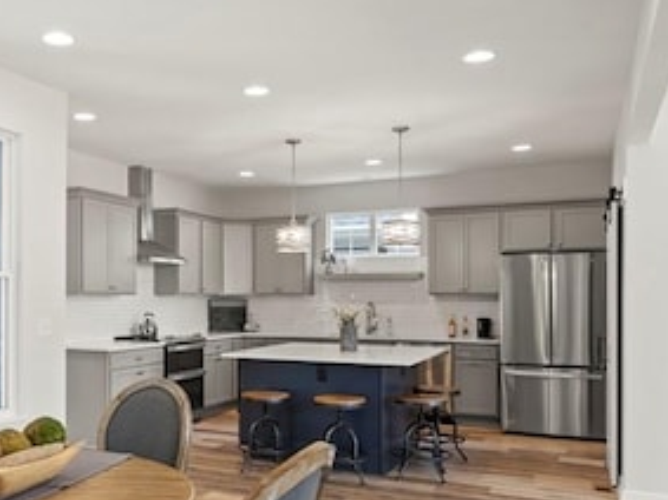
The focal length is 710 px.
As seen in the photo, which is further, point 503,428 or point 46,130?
point 503,428

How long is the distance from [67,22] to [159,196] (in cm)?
455

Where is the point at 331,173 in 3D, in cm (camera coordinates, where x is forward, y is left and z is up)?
(809, 8, 84)

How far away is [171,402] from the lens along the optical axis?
9.26 feet

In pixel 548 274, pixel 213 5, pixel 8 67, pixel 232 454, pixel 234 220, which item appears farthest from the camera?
pixel 234 220

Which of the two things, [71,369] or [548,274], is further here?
[548,274]

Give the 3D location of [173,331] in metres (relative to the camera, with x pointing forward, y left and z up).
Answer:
(8.04, 1.88, -0.95)

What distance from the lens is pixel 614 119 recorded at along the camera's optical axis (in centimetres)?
605

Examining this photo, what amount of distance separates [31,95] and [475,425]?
5.55 metres

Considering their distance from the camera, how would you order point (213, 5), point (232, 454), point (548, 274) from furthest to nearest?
1. point (548, 274)
2. point (232, 454)
3. point (213, 5)

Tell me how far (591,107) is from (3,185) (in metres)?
4.15

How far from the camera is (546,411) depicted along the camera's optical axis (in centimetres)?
713

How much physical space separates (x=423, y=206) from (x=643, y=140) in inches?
145

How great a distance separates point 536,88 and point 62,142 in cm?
313

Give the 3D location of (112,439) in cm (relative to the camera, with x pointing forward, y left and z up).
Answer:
(275, 90, -77)

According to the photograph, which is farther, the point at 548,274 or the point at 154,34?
the point at 548,274

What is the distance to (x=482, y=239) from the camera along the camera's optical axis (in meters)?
7.98

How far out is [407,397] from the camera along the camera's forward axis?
5598 millimetres

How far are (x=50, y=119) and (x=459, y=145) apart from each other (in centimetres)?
380

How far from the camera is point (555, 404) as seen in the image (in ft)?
23.3

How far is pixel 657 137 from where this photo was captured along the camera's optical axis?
498cm

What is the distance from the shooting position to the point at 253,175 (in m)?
8.19

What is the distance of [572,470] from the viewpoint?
19.2 ft
